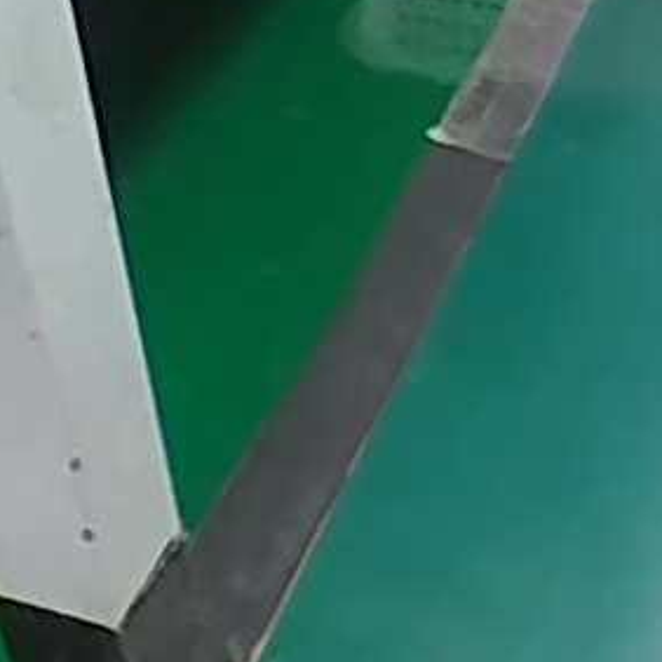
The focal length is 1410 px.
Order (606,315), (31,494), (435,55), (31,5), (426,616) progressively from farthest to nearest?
1. (435,55)
2. (606,315)
3. (426,616)
4. (31,494)
5. (31,5)

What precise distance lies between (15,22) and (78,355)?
0.084 m

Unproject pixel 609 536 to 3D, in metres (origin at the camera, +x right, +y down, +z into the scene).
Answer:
(0.104, 0.076, 0.533)

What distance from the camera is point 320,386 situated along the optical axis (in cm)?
61.0

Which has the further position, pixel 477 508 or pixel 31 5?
pixel 477 508

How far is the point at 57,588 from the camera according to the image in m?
0.386

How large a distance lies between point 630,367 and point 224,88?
1.812 feet

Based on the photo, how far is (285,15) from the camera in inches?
39.05

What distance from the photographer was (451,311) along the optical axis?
2.041 feet

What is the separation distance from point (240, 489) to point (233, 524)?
0.021 meters

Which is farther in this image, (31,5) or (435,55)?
(435,55)

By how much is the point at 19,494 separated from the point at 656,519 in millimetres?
266

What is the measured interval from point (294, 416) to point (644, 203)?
241 millimetres

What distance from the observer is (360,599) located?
1.687 feet

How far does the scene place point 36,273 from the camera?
31.3 centimetres

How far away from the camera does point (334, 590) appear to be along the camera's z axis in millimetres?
517

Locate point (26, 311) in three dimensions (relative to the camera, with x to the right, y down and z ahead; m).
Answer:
(-0.069, -0.005, 0.319)

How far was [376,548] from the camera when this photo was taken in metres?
0.534

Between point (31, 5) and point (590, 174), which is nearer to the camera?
point (31, 5)

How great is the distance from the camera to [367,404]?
590 millimetres

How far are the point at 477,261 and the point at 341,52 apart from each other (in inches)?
15.43

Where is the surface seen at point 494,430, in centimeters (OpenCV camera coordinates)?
(6.6, 4.0, 57.5)

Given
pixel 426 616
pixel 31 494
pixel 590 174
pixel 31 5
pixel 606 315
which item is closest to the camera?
pixel 31 5
